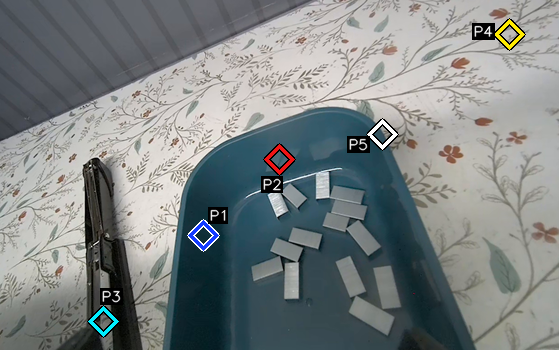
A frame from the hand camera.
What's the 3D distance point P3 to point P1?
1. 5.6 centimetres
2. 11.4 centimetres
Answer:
2.
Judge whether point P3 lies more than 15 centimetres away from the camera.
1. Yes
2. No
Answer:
1.
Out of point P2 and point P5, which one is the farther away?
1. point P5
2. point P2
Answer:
2.
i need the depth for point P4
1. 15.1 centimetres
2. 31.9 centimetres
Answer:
2.
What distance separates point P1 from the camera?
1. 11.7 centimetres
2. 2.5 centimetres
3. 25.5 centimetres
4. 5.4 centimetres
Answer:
3.
